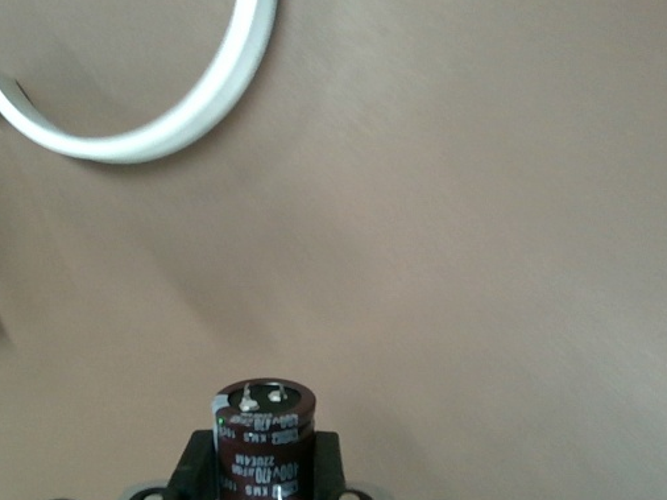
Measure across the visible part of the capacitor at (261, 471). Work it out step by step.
Actual size ≈ 2.6 cm
Edges: (219, 471), (313, 471)
Size in the image = 313 - 219 = 94 px
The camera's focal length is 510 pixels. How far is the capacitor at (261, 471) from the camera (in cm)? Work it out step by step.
Depth = focal length × actual size / size in the image = 510 × 2.6 / 94 = 14.1 cm
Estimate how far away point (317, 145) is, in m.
0.235
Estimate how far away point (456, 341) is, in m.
0.232
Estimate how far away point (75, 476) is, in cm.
29.6
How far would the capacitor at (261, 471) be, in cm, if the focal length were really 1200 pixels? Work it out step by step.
Depth = focal length × actual size / size in the image = 1200 × 2.6 / 94 = 33.2 cm
